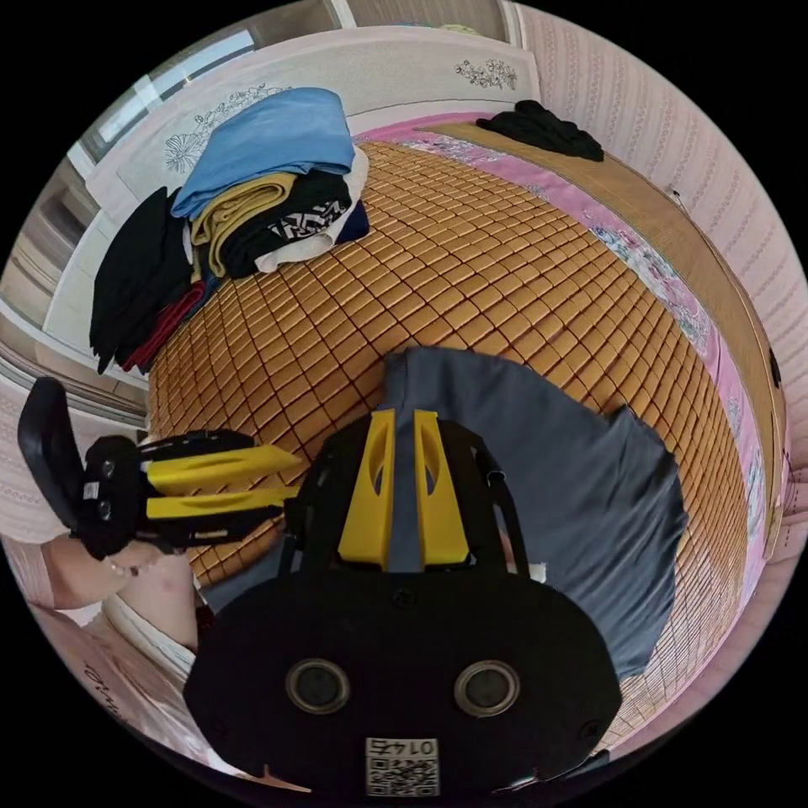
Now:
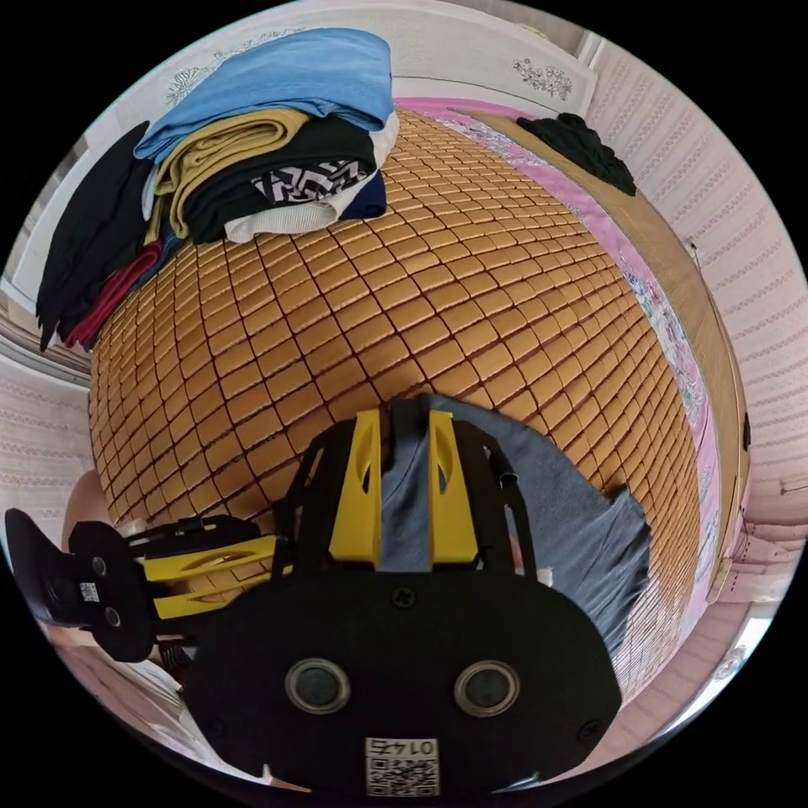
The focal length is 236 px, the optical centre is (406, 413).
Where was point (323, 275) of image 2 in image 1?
[331, 284]
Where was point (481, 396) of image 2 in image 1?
[456, 341]
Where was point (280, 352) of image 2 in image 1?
[306, 338]
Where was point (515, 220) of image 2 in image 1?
[474, 211]
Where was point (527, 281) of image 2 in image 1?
[487, 254]
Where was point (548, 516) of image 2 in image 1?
[540, 435]
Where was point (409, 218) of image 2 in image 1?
[387, 232]
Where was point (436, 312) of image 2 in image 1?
[413, 290]
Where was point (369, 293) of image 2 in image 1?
[364, 288]
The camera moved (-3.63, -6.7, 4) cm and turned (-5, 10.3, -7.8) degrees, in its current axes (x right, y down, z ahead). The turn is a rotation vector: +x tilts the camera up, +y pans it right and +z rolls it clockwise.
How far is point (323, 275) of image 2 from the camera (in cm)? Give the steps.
In image 1: (331, 284)
Lens distortion: too large to triangulate
Depth by eye ~ 16.9 cm
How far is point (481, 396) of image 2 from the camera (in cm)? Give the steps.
In image 1: (456, 341)
Lens distortion: small
Without the rotation = (456, 341) rotated by (5, -10.3, 7.8) degrees = (424, 325)
Disparity in y = 325 - 396 = -71 px
Pixels from centre = 325 - 413 = -88 px
Depth = (focal length * move down - pixels from centre * move ahead) / disparity = (236 * (-6.7) - (-88) * 4) / (-71) = (-1581.2 - (-352)) / (-71) = -1229.2 / (-71) = 17.3 cm
